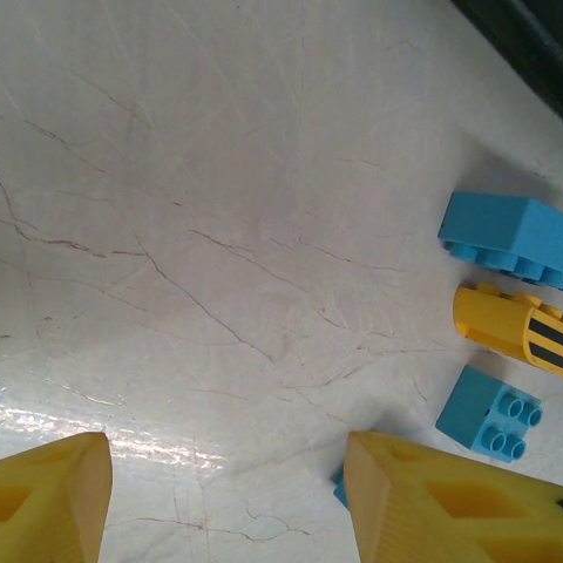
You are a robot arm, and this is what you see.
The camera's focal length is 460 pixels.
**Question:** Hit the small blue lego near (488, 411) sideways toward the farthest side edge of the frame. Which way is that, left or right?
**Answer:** left

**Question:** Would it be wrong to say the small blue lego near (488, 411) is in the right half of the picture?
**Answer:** no

